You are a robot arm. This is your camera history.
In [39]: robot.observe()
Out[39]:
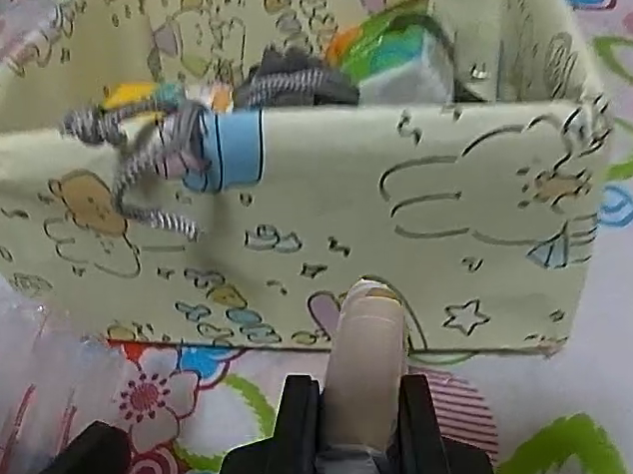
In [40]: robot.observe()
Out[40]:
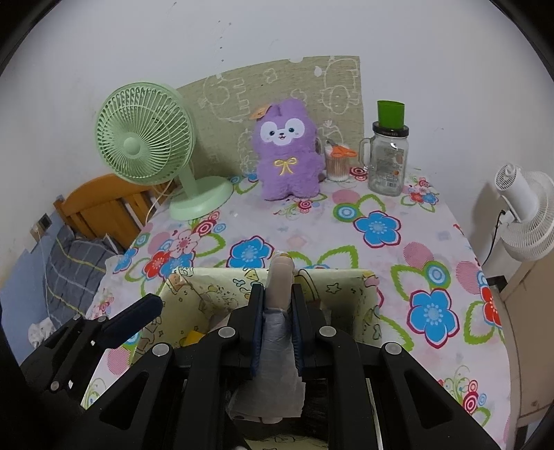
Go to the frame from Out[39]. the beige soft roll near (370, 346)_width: 14mm
